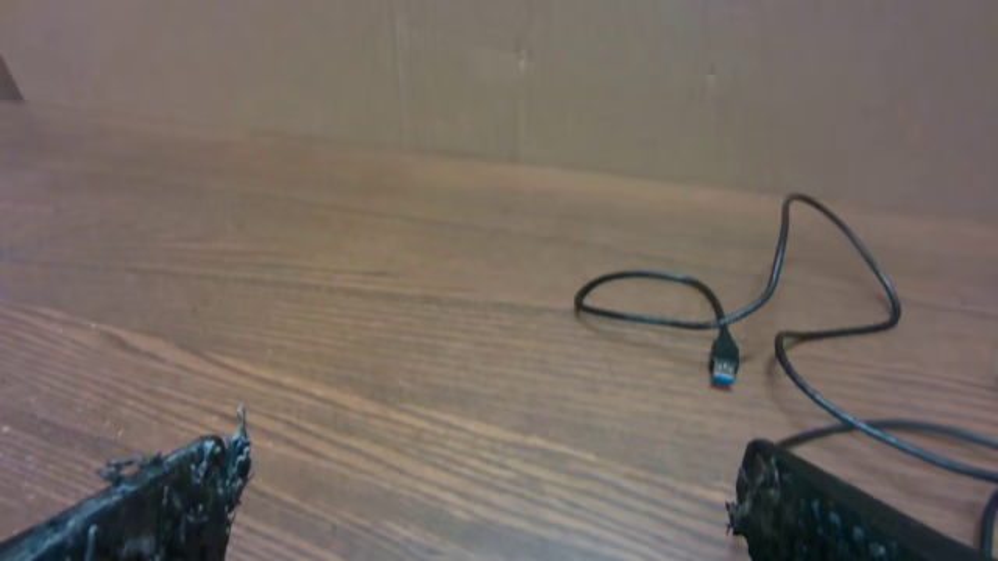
range to the smaller plug seen at x=725, y=348 from gripper tips (inches) ... 10.6
